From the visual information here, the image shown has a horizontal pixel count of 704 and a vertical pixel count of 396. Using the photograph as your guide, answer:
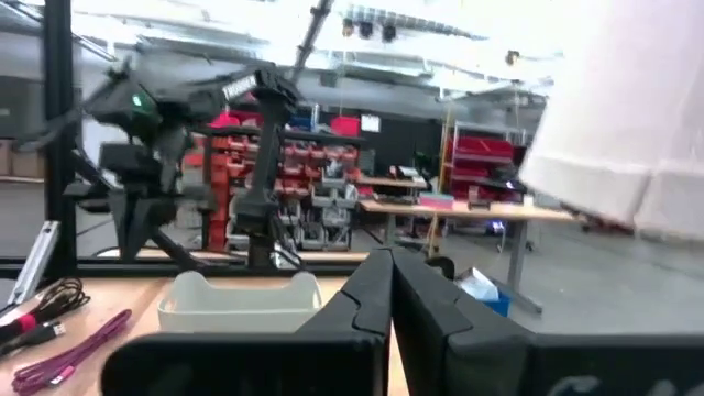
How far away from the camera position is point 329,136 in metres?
2.354

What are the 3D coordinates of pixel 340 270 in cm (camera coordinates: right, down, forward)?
(-3.0, 16.1, 80.9)

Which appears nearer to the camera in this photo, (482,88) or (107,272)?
(107,272)

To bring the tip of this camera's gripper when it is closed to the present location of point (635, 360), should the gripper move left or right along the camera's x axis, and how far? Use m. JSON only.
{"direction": "right", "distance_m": 0.016}

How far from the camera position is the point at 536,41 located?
13.957ft

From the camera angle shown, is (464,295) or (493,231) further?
(493,231)

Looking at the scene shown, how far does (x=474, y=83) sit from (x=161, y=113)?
16.893 feet

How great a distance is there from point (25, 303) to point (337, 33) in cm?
447.2

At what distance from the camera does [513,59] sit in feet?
15.409

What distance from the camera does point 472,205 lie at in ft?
9.257

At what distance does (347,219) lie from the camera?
2409 millimetres

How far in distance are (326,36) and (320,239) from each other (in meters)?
3.063

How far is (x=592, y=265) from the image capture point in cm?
411.7

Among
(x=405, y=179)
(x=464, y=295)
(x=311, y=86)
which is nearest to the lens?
(x=464, y=295)

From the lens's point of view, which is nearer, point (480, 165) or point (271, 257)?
point (271, 257)

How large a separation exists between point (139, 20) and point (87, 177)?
4.587 m

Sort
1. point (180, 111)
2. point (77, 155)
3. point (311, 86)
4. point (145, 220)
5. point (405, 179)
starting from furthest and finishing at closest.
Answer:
point (311, 86) → point (405, 179) → point (77, 155) → point (180, 111) → point (145, 220)

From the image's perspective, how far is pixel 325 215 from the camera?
2375 millimetres

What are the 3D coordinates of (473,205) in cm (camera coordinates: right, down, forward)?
(95.3, 4.5, 282.2)

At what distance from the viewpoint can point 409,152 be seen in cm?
464.7

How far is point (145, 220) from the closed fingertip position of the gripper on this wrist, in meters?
0.417

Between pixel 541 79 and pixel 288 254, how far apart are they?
16.675 feet

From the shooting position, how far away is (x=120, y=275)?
0.705 m

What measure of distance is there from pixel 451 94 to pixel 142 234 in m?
5.148

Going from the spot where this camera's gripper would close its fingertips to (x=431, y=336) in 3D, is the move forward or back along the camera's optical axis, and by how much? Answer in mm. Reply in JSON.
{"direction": "back", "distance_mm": 45}

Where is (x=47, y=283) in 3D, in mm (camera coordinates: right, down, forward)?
(-560, 153, 643)

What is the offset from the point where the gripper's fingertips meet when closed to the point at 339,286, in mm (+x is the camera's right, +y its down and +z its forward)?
(-41, 164, 637)
